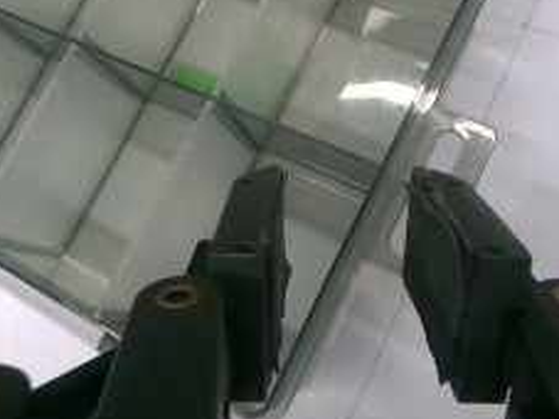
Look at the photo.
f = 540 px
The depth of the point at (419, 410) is 15 cm.
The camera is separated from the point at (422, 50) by 17 cm.
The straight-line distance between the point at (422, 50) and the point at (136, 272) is 11 cm.
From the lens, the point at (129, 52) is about 18 cm away.
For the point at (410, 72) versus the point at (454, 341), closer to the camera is the point at (454, 341).
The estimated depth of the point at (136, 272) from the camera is 14 cm.
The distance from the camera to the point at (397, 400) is 15 cm.
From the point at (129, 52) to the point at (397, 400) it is 14 cm.
